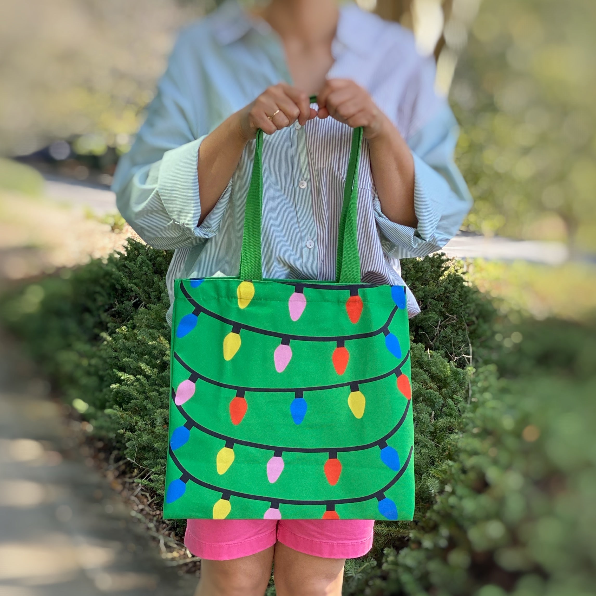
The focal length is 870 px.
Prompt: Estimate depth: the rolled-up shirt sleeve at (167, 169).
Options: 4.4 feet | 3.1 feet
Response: 4.4 feet

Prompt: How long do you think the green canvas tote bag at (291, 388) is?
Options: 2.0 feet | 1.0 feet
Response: 2.0 feet

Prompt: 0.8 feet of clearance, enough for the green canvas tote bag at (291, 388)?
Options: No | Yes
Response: No

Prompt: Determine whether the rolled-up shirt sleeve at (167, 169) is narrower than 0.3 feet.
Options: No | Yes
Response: No

